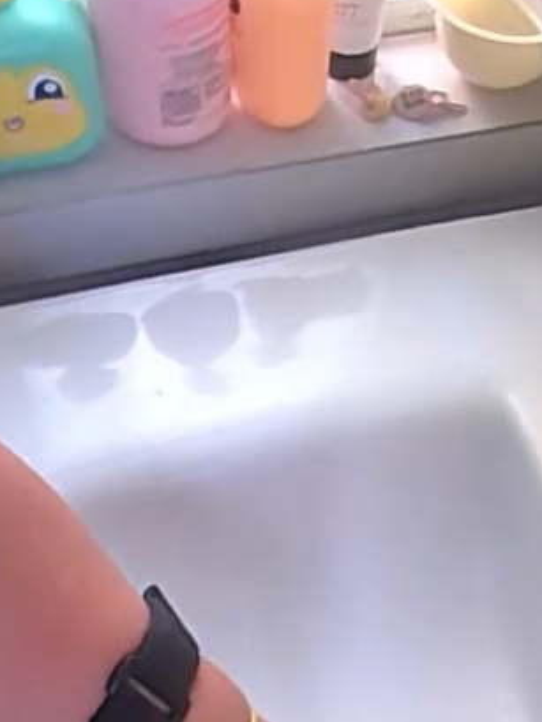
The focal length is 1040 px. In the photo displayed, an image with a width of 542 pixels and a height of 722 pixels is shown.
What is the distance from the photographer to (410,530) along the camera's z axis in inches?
23.30

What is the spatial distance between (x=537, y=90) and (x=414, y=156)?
9.3 centimetres

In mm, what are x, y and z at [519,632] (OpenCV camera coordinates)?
(142, 155, 585)

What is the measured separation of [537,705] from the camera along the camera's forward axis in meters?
0.585

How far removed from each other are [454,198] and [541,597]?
26.5cm

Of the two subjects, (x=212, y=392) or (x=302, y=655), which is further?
(x=212, y=392)

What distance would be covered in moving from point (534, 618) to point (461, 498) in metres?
0.080

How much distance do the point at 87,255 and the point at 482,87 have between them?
11.07 inches

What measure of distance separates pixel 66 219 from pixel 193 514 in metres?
0.194

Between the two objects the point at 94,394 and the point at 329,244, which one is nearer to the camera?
the point at 329,244

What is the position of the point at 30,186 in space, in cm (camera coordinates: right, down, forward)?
(-14.3, -10.4, 63.7)

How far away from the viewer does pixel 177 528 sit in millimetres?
599

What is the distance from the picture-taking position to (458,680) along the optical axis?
1.958ft

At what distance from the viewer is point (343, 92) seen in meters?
0.684

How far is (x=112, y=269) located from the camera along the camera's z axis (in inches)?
25.71

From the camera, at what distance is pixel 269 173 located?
2.133 feet

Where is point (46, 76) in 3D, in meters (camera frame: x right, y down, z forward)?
(-0.119, -0.152, 0.571)

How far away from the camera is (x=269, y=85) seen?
65.5 cm

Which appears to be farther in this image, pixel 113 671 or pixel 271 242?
pixel 271 242

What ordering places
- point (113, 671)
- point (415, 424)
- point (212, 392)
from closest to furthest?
point (113, 671), point (415, 424), point (212, 392)

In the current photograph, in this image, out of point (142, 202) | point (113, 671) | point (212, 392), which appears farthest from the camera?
point (212, 392)

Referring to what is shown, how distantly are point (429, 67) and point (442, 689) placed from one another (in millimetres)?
397

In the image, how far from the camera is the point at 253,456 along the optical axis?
59.6 cm
